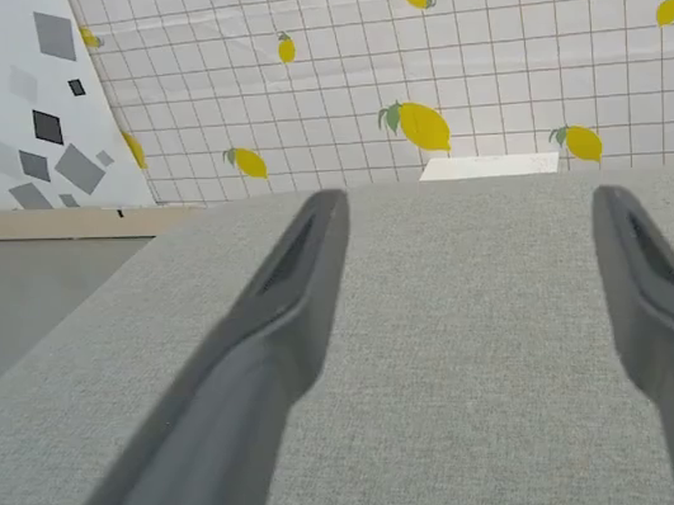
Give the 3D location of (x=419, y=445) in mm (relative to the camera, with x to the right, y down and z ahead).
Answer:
(37, 85, 286)

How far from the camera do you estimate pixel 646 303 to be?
95 millimetres

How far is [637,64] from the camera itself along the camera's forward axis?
845mm

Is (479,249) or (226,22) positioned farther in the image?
(226,22)

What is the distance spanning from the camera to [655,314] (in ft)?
0.30

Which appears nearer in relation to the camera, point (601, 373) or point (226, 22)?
point (601, 373)

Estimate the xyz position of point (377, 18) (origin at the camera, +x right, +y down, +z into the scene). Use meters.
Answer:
(0.059, -0.369, 0.945)

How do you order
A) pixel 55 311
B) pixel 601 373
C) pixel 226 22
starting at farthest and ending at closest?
pixel 55 311 > pixel 226 22 > pixel 601 373

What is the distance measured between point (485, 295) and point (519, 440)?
101 mm

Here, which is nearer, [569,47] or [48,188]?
[569,47]

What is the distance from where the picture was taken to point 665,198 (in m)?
0.39

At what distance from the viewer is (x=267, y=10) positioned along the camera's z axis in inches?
39.44

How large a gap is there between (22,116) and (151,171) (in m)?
0.29

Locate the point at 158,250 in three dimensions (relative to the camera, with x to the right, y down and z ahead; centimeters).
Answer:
(-14.7, -0.4, 55.0)

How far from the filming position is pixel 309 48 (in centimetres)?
101.8

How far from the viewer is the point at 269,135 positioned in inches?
45.24

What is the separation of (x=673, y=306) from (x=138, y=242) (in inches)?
55.83

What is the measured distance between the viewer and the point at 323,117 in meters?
1.09

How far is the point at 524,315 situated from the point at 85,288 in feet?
3.73

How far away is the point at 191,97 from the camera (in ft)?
3.80

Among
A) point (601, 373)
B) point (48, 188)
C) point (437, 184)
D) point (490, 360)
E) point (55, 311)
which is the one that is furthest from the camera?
point (48, 188)

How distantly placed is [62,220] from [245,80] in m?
0.64

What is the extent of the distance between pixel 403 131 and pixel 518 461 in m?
0.84
